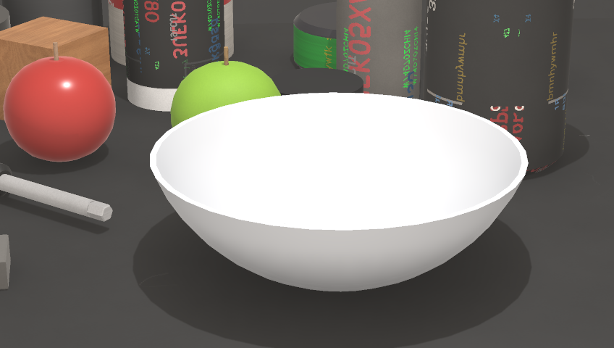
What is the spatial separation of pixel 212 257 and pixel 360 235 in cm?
11.8

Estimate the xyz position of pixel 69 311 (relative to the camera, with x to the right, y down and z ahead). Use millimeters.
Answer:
(-106, 62, 610)

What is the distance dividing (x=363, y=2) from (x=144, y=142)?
0.156 m

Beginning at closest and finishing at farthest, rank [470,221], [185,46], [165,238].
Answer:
[470,221], [165,238], [185,46]

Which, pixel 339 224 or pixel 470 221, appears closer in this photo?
pixel 470 221

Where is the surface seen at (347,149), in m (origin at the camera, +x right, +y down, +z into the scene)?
(0.021, -0.013, 0.721)

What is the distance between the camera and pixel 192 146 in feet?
2.243

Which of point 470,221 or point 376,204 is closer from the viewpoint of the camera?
point 470,221

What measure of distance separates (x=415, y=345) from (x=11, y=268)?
20.2 cm

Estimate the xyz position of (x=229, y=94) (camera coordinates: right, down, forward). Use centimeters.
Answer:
(-4.2, -4.3, 73.5)

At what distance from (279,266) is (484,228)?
9.5 cm

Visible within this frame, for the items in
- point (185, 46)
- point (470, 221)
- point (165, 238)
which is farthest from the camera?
point (185, 46)

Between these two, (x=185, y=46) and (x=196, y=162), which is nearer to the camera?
(x=196, y=162)

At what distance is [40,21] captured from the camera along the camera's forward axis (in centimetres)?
86.0

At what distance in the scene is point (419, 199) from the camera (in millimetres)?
696

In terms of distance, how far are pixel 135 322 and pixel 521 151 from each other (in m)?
0.199

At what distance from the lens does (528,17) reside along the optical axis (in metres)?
0.716

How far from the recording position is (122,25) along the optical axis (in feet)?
3.080

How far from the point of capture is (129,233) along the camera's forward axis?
68.8cm

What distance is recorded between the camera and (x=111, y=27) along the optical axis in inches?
37.52

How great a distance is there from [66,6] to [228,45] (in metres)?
0.117

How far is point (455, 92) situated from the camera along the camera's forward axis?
74.0 centimetres

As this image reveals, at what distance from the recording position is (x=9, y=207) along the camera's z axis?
71.8cm
